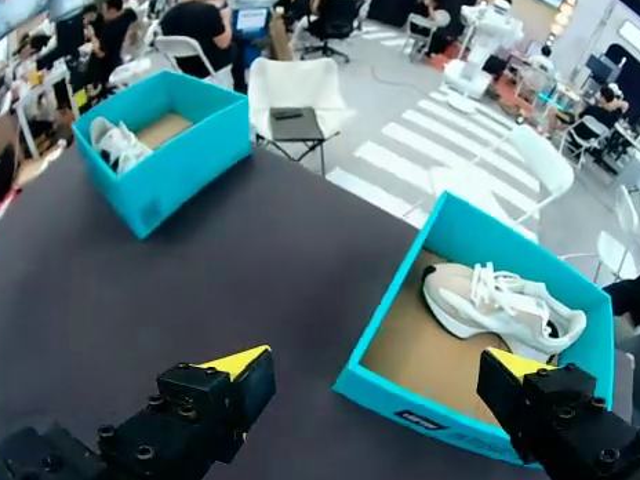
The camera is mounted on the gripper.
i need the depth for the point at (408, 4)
4.20 m
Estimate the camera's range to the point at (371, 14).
4.69 m
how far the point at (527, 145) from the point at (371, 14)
5.66 m
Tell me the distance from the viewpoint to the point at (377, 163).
1.95 m
